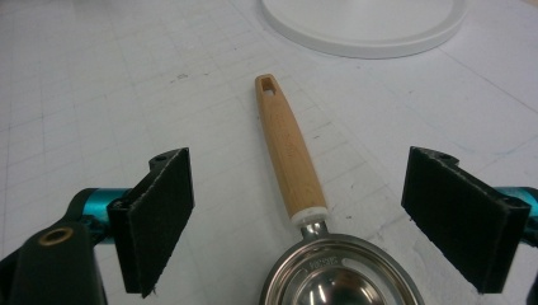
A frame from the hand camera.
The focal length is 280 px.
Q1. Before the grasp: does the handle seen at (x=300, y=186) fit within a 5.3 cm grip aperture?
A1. Yes

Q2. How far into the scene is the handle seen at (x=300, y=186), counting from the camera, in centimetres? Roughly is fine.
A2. 15

